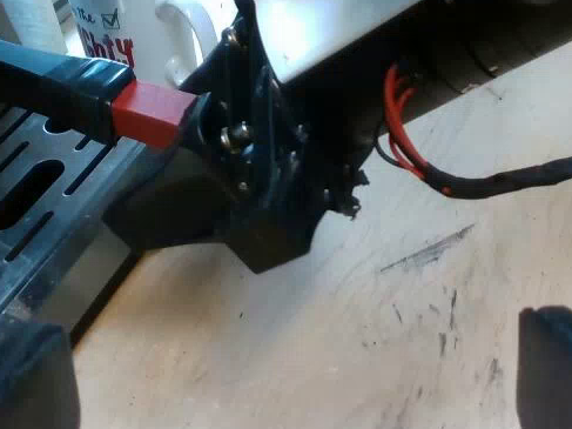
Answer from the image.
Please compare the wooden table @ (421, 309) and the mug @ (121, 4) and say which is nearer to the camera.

the wooden table

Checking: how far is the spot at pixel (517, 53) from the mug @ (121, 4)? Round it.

Estimated: 13 in.

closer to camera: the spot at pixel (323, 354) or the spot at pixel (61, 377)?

It looks like the spot at pixel (61, 377) is nearer.

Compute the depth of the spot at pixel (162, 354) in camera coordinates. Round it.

Close to 15 in.

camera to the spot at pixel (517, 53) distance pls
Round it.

It's roughly 8 in from the lens.

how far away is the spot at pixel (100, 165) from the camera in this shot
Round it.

Looks like 16 in.

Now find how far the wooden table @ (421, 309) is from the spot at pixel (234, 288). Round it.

I get 4 in.

